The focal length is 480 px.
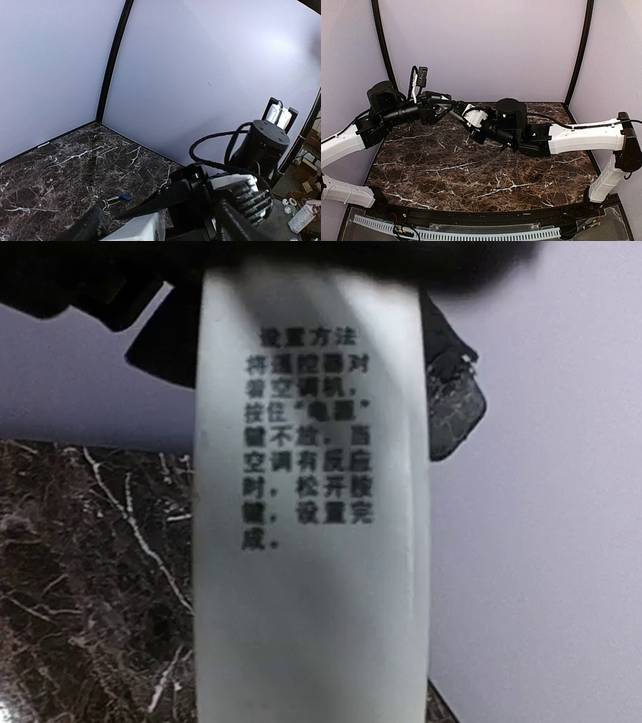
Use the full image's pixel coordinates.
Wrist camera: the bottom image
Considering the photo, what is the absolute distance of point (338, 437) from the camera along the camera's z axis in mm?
67

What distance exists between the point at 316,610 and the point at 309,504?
1.5 cm

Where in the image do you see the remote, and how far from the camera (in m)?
(307,589), 0.064 m

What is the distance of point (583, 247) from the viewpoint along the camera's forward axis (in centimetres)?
52.6

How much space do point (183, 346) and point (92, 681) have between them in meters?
0.355

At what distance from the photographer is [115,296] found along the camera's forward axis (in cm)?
10.9

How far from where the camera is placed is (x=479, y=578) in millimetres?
604

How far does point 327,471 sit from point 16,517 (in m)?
0.478

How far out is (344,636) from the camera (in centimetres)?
6.3

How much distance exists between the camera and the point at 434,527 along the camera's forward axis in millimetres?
657

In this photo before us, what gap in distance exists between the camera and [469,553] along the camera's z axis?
2.028 ft

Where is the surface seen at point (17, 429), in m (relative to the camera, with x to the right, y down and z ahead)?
(-0.396, -0.074, 0.537)

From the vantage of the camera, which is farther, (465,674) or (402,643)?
(465,674)

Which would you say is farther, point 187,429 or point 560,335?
point 187,429

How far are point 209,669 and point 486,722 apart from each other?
63.1 centimetres

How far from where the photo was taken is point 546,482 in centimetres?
55.7

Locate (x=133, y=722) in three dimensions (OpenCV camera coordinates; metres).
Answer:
(-0.156, 0.199, 0.343)

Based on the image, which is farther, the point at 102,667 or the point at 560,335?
the point at 560,335
